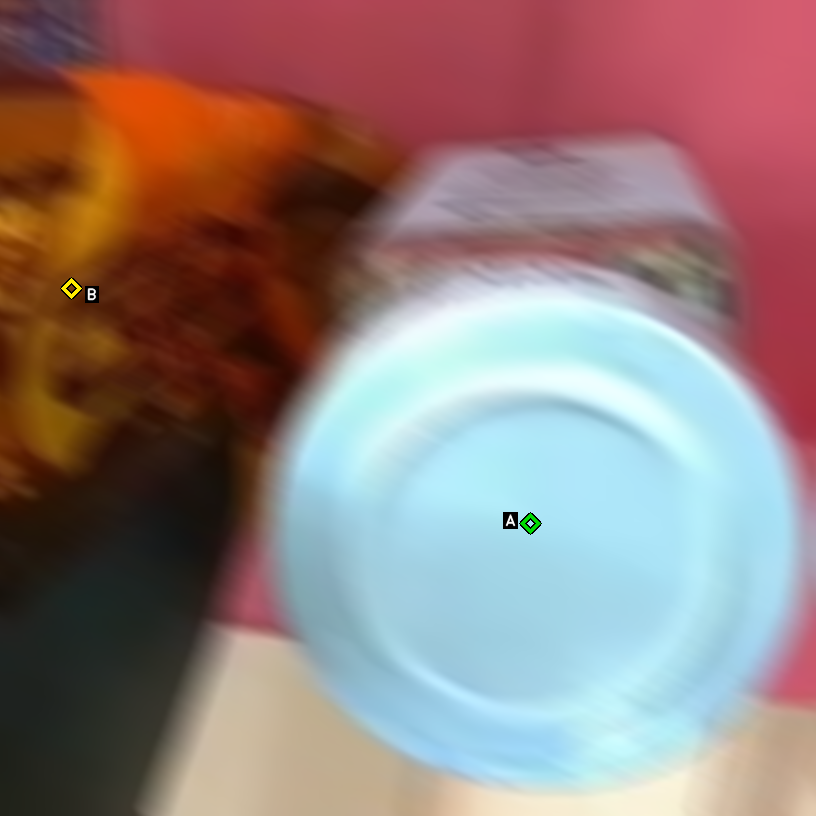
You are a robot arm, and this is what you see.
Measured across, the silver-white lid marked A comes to 4.2 cm.
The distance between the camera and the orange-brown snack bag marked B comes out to 10.9 cm.
